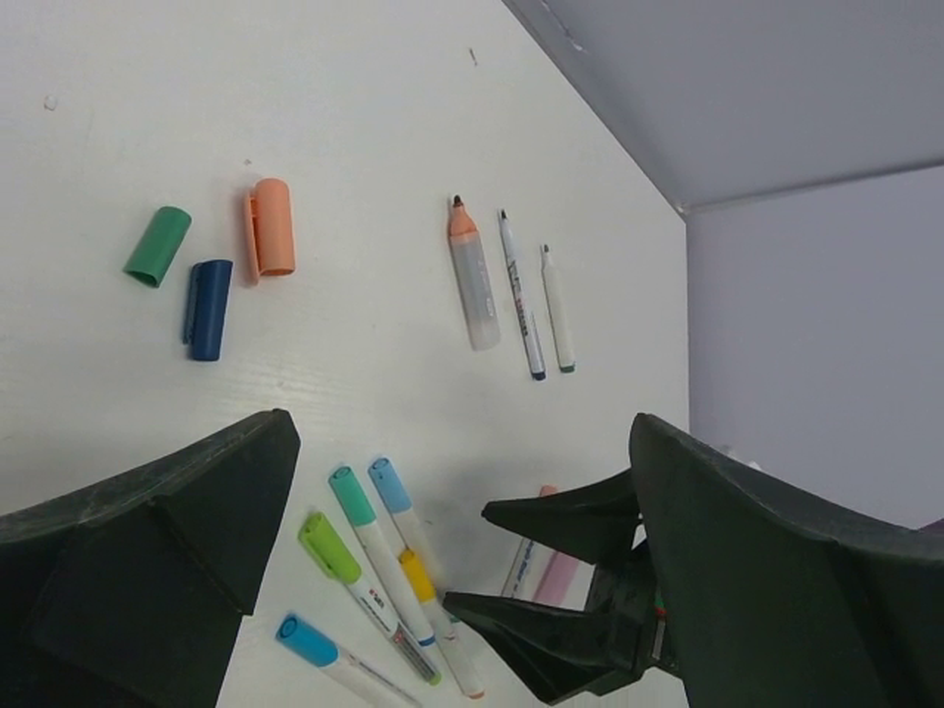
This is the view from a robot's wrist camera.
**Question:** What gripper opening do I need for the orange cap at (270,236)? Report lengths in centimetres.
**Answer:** 1.8 centimetres

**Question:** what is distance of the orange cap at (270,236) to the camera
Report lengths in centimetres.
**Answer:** 24.4 centimetres

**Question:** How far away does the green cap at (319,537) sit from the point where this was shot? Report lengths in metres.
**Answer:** 0.269 metres

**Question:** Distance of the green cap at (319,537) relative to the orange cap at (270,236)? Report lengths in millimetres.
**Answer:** 138 millimetres

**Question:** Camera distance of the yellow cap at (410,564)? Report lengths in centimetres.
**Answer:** 32.2 centimetres

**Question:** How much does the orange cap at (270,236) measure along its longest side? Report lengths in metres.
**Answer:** 0.041 metres

